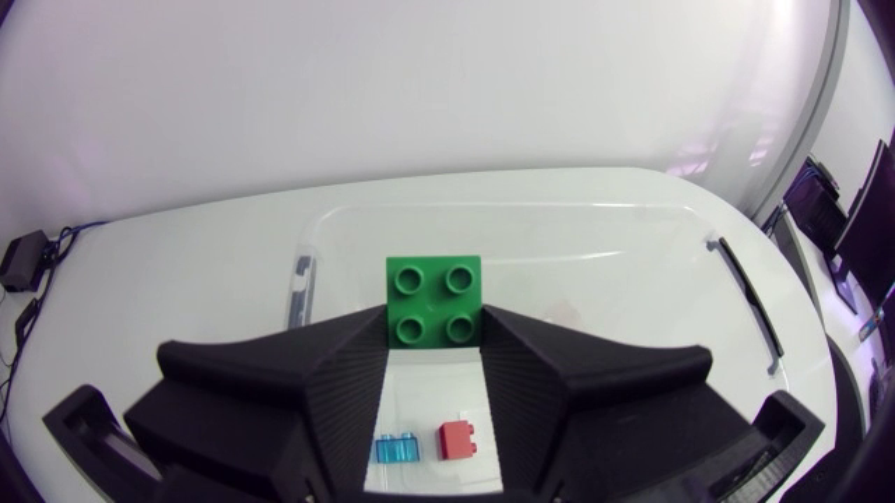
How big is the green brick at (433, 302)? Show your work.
Actual size ≈ 3.0 cm
Edge pixels: (388, 303), (480, 301)
Apparent size = √((480 - 388)² + (303 - 301)²) = 92 px
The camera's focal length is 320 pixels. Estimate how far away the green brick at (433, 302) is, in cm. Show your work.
Distance from the camera = focal length · actual size / apparent size = 320 · 3.0 / 92 = 10.4 cm
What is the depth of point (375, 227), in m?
0.17
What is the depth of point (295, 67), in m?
0.32
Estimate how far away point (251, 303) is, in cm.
29.7
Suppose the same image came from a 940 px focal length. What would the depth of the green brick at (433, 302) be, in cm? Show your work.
Distance from the camera = focal length · actual size / apparent size = 940 · 3.0 / 92 = 30.7 cm
